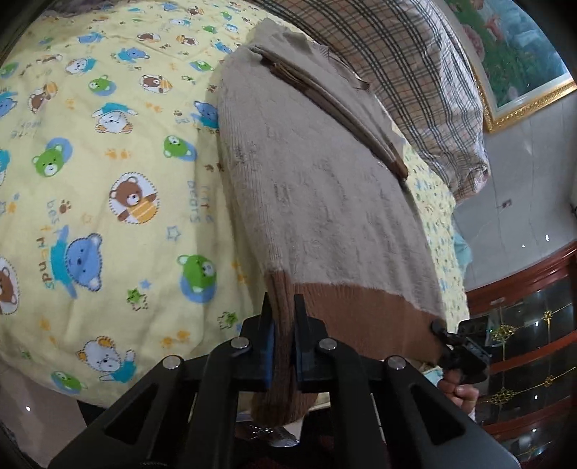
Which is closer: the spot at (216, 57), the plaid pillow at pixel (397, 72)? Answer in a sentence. The spot at (216, 57) is closer.
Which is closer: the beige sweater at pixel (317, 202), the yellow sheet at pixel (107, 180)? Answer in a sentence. The yellow sheet is closer.
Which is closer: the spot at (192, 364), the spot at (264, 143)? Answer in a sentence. The spot at (192, 364) is closer.
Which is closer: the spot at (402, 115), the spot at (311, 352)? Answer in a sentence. The spot at (311, 352) is closer.
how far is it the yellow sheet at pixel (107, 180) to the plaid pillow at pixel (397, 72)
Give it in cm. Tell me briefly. Straight line: 69.4 cm.
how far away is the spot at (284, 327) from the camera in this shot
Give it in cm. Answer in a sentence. The depth is 9.8 cm.
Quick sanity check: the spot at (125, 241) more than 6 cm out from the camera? yes
